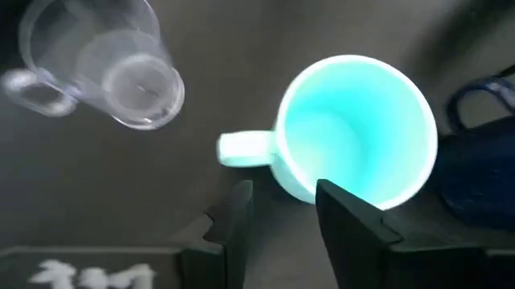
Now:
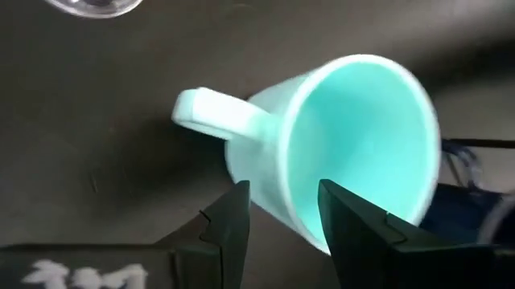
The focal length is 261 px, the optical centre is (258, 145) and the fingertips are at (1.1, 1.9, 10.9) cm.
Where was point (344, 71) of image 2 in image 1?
[321, 75]
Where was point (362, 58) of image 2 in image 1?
[332, 60]
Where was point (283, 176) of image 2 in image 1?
[298, 179]
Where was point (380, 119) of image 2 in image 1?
[379, 108]
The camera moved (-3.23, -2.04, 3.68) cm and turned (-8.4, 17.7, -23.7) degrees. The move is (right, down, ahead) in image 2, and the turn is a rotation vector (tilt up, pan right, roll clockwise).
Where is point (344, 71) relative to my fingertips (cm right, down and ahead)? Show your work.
Match in image 1: (321, 75)
Lens distortion: small
With the camera's turn undone = (321, 75) rotated by (8.4, -17.7, 23.7) degrees = (273, 52)
Parallax in x = 273 − 344 = -71 px
Pixels from centre = 273 − 258 = 15 px
Depth = (focal length × move right − pixels from centre × move ahead) / parallax = (261 × (-3.23) − 15 × 3.68) / (-71) = (-843.03 − 55.2) / (-71) = -898.23 / (-71) = 12.7 cm
Right of the camera = (x − centre x) × depth / focal length = (344 − 258) × 12.7 / 261 = 4.2 cm
Down from the camera = (y − centre y) × depth / focal length = (71 − 145) × 12.7 / 261 = -3.6 cm
From the fingertips = (right, down, depth) − fingertips = (4.2, -3.6, 12.7) − (1.1, 1.9, 10.9) = (3.1, -5.5, 1.8) cm
Would the fingertips close on that exact spot? no
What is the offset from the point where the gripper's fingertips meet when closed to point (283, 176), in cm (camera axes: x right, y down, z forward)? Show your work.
Match in image 1: (298, 179)
Lens distortion: small
With the camera's turn undone = (298, 179) rotated by (8.4, -17.7, 23.7) degrees = (210, 138)
Parallax in x = 210 − 283 = -73 px
Pixels from centre = 210 − 258 = -48 px
Depth = (focal length × move right − pixels from centre × move ahead) / parallax = (261 × (-3.23) − (-48) × 3.68) / (-73) = (-843.03 − (-176.64)) / (-73) = -666.39 / (-73) = 9.1 cm
Right of the camera = (x − centre x) × depth / focal length = (283 − 258) × 9.1 / 261 = 0.9 cm
Down from the camera = (y − centre y) × depth / focal length = (176 − 145) × 9.1 / 261 = 1.1 cm
From the fingertips = (right, down, depth) − fingertips = (0.9, 1.1, 9.1) − (1.1, 1.9, 10.9) = (-0.2, -0.8, -1.8) cm
Would the fingertips close on that exact spot? maybe
